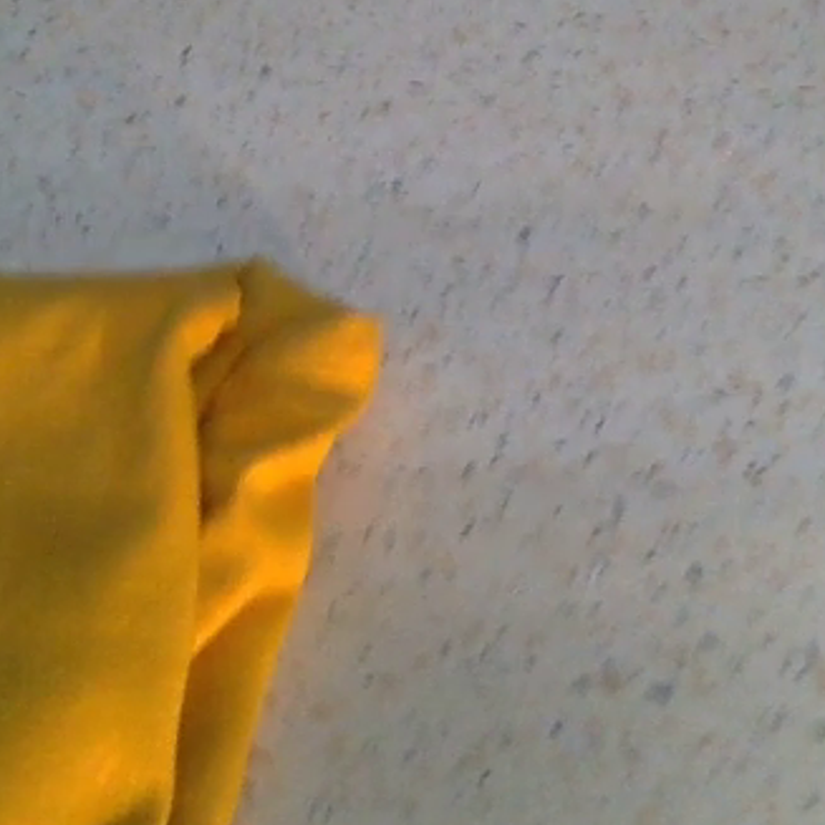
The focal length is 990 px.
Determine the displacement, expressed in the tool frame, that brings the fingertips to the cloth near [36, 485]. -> 0.066 m left, 0.026 m down, 0.073 m forward
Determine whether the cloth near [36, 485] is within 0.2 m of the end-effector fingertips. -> Yes
